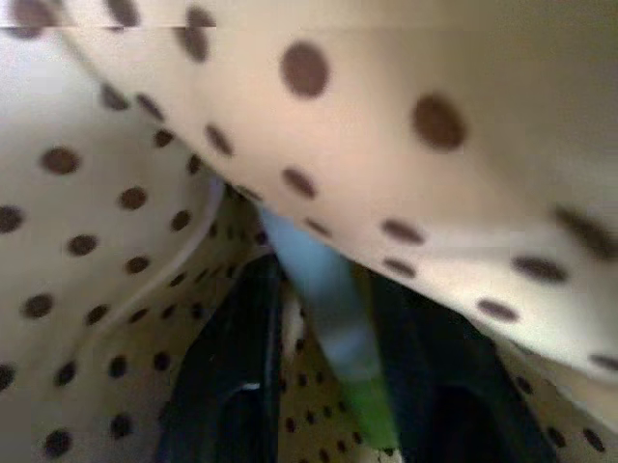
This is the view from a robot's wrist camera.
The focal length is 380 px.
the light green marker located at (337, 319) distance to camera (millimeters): 91
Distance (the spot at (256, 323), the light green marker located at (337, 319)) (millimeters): 24
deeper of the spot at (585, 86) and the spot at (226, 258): spot at (226, 258)
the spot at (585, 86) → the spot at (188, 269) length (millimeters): 66
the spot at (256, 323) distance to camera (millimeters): 74
